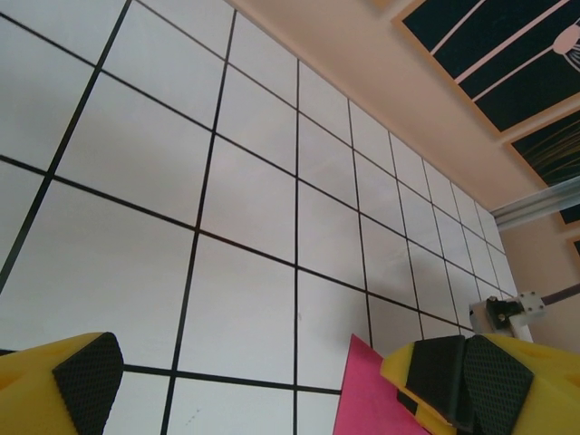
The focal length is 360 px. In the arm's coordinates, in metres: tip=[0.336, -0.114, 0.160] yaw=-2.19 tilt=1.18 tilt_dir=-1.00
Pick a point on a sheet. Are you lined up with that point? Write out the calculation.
Sheet: pixel (367, 399)
Going straight down, the gripper lands at: (102, 397)
Offset right in the picture ≈ 0.223 m
Offset up in the picture ≈ 0.015 m
Picture right, in the arm's axes = (cos(yaw), sin(yaw)) = (cos(-2.19), sin(-2.19)) = (-0.580, -0.814)
Picture up, in the arm's axes = (-sin(yaw), cos(yaw)) = (0.814, -0.580)
Move = offset right × picture right + offset up × picture up = 0.223 × (-0.580, -0.814) + 0.015 × (0.814, -0.580) = (-0.117, -0.190) m
New position = tip + move = (0.336, -0.114) + (-0.117, -0.190) = (0.219, -0.304) m
Distance to move = √((-0.117)² + (-0.190)²) = 0.223 m
Lined up (within 0.02 m)? 0.223 ≥ 0.02, so no
